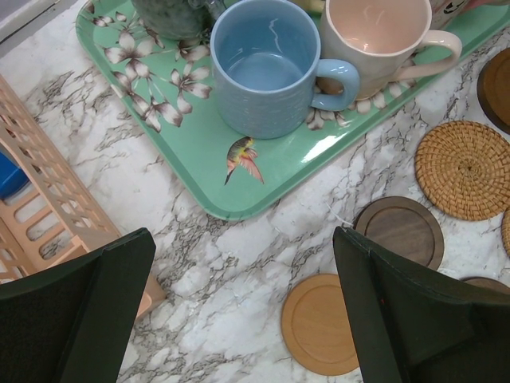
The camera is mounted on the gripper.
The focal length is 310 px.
gripper advance to level with the blue cup at pixel 264,40: 0.233 m.
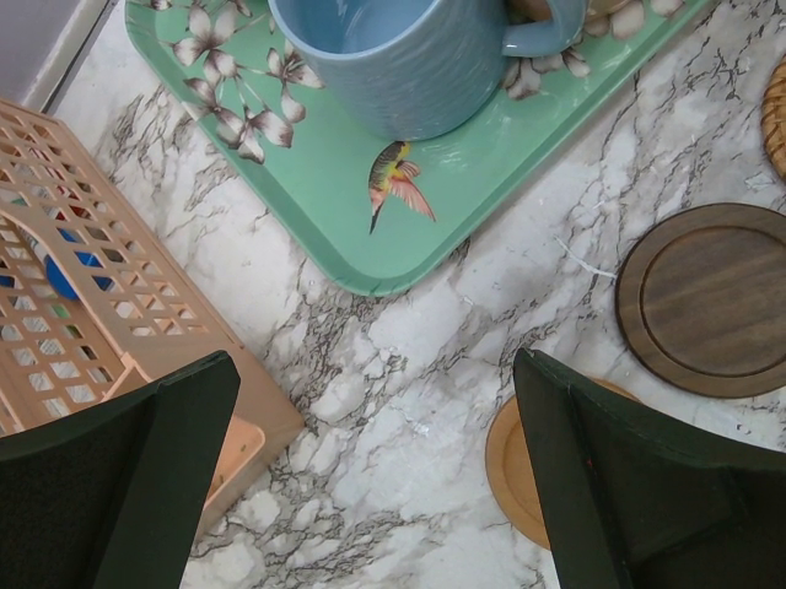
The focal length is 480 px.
gripper advance to level with the blue mug at pixel 413,66: 0.126 m.
